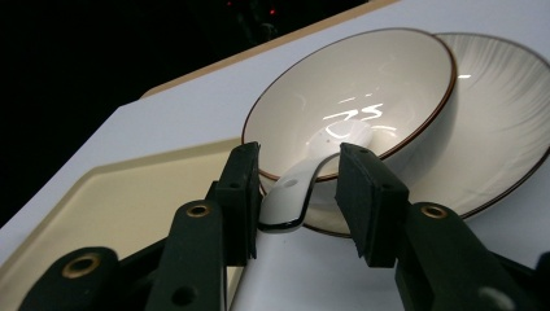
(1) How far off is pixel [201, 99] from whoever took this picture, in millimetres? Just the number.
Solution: 454
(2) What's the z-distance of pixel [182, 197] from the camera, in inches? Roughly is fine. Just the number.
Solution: 11
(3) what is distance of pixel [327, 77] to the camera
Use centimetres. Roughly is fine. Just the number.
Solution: 19
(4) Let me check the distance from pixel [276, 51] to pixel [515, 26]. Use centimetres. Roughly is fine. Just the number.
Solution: 29
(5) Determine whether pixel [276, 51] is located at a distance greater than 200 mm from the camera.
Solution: yes
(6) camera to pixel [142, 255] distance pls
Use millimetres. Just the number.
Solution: 68
